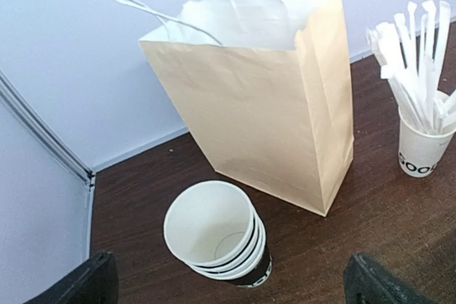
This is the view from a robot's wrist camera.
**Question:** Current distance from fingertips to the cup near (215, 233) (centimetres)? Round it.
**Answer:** 24 cm

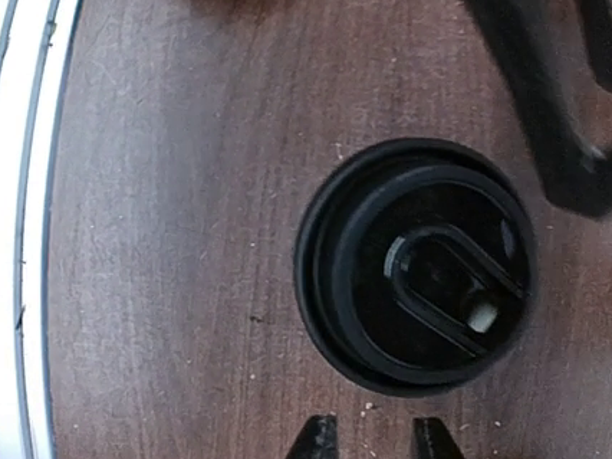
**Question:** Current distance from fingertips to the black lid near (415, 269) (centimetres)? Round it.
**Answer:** 6 cm

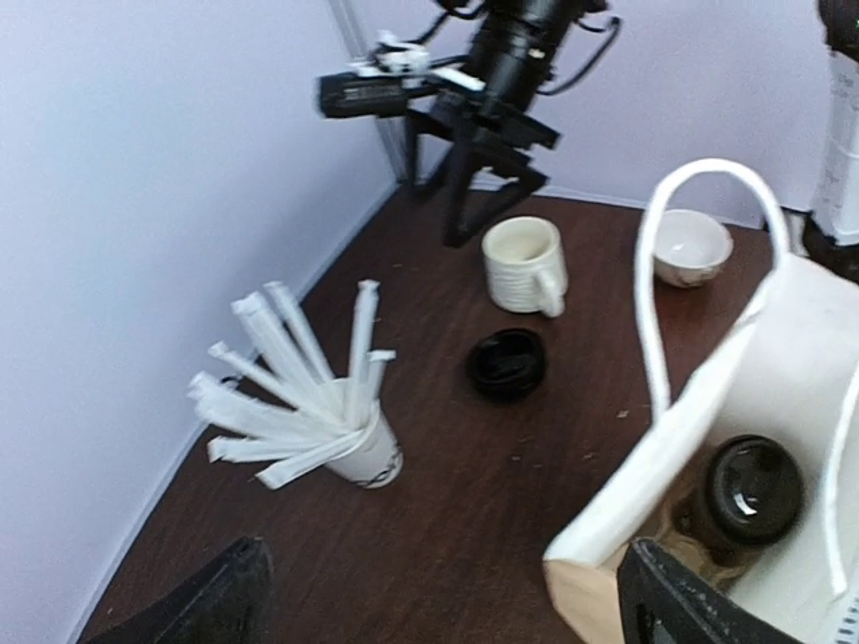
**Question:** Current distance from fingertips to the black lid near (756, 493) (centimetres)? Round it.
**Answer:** 28 cm

